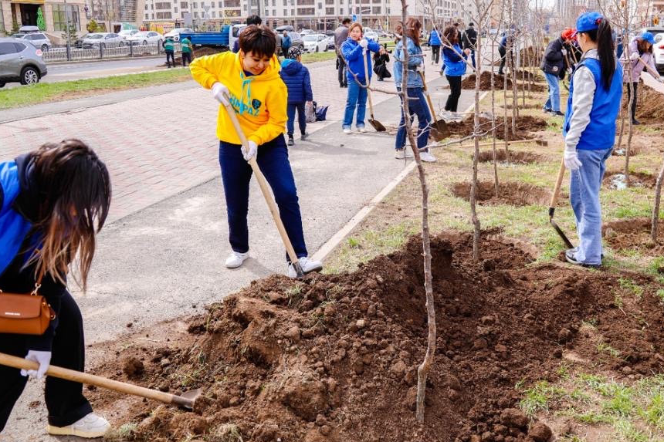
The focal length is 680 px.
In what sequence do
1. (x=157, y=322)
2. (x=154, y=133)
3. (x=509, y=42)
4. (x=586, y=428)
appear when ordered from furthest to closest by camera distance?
(x=154, y=133) > (x=509, y=42) > (x=157, y=322) > (x=586, y=428)

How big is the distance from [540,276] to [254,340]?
2.33 m

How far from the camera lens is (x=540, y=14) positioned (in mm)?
19838

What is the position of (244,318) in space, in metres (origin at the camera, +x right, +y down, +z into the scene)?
(-0.50, 0.56, 3.96)

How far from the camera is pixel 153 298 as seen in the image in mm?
4866

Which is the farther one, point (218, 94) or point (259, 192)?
point (259, 192)

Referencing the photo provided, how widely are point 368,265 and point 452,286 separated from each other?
0.61 m

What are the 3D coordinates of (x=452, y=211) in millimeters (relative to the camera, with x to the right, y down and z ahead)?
(1210, -93, 6731)

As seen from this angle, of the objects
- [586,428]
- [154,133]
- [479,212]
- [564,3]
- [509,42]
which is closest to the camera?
[586,428]

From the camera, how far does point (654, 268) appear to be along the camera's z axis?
199 inches

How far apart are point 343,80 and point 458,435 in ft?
57.3

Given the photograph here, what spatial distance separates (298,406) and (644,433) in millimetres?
1612

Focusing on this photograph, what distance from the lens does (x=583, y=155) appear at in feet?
16.4

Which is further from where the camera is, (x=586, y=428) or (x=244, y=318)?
(x=244, y=318)

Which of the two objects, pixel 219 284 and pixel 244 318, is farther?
pixel 219 284

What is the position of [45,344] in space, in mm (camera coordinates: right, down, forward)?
(-1166, 505, 2892)

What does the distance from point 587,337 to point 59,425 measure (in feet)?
9.58

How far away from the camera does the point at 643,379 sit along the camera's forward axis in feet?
11.5

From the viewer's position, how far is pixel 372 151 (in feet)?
33.9

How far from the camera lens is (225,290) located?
16.4 ft

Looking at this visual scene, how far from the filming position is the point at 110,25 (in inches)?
3103

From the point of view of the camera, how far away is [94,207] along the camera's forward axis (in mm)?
2638

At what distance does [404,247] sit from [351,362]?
2088 millimetres
